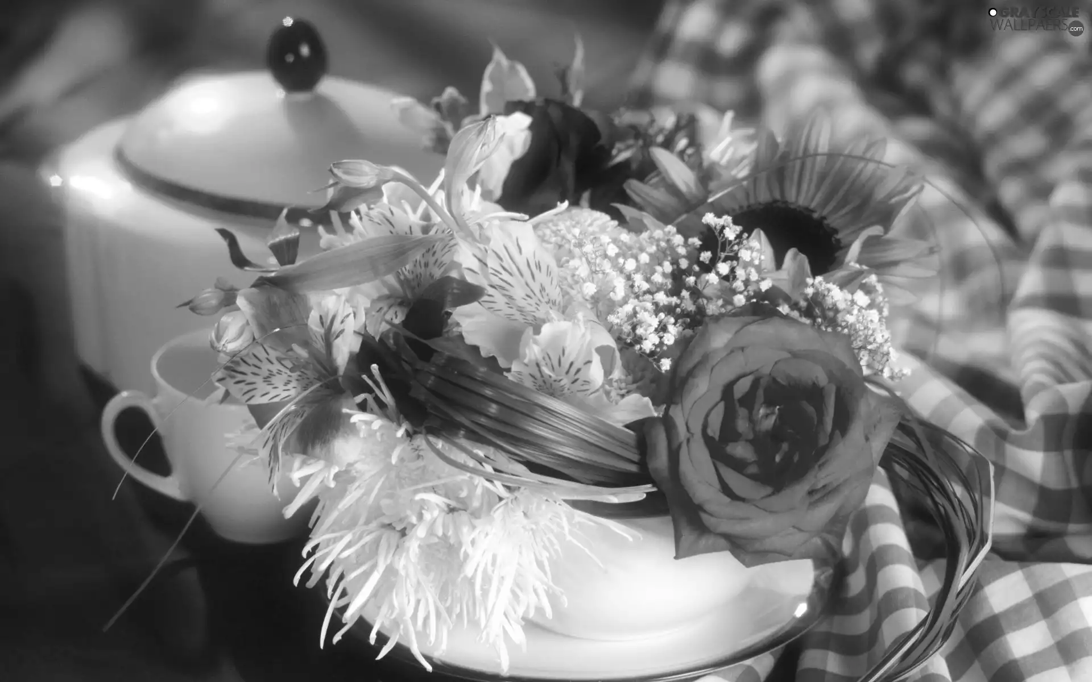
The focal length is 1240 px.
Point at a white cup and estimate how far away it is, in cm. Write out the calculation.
Position in the image: (205, 449)
Edges: (152, 359), (272, 543)
Apparent span = √((272 − 152)² + (543 − 359)²) = 220 px
Actual span ≈ 8.4 cm
Depth = focal length × actual span ÷ apparent span = 1240 × 8.4 ÷ 220 = 47.3 cm
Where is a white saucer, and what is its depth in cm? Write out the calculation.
Position in the image: (658, 655)
Edges: (351, 635), (822, 609)
Apparent span = √((822 − 351)² + (635 − 609)²) = 472 px
Actual span ≈ 16.2 cm
Depth = focal length × actual span ÷ apparent span = 1240 × 16.2 ÷ 472 = 42.6 cm
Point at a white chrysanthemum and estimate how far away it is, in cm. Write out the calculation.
Position in the image: (428, 543)
Edges: (297, 499), (559, 593)
Apparent span = √((559 − 297)² + (593 − 499)²) = 278 px
Actual span ≈ 8.5 cm
Depth = focal length × actual span ÷ apparent span = 1240 × 8.5 ÷ 278 = 37.9 cm
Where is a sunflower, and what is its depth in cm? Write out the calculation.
Position in the image: (820, 206)
Edges: (663, 174), (934, 248)
Apparent span = √((934 − 663)² + (248 − 174)²) = 281 px
Actual span ≈ 9.9 cm
Depth = focal length × actual span ÷ apparent span = 1240 × 9.9 ÷ 281 = 43.7 cm
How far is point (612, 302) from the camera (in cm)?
40.0
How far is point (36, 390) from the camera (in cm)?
64.2
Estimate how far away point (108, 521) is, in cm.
53.5
